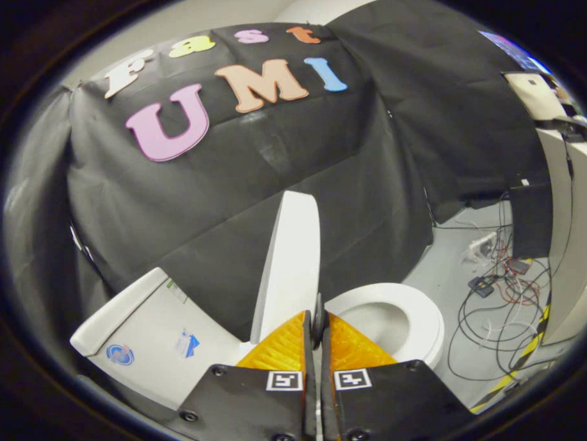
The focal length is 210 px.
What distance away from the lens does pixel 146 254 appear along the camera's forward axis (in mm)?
557

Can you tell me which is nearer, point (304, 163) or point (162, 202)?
point (162, 202)

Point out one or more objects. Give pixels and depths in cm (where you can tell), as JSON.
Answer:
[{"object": "bowl", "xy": [377, 319]}, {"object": "seat", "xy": [412, 307]}, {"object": "toilet lid", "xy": [290, 262]}, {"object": "light panel", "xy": [579, 248]}, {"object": "pale floor", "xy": [450, 262], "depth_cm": 75.3}, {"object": "tank", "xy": [150, 338]}]

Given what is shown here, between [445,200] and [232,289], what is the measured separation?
126.1 cm

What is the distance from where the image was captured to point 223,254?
0.66 meters

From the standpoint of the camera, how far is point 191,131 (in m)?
0.60

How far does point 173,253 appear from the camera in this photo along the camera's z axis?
1.958 ft

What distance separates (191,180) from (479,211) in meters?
1.49

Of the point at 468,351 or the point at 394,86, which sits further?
the point at 394,86

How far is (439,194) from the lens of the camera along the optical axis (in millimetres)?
1034

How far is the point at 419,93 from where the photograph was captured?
780 mm

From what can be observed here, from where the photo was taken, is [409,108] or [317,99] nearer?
[317,99]

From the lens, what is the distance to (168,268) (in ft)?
1.92

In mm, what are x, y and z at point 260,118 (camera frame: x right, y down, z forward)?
(-132, -430, 687)

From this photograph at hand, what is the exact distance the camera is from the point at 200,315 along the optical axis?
1.520ft

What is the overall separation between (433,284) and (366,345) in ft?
2.83

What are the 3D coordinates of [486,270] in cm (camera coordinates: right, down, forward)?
(76.4, 21.8, 54.8)

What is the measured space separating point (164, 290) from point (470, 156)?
4.723 ft
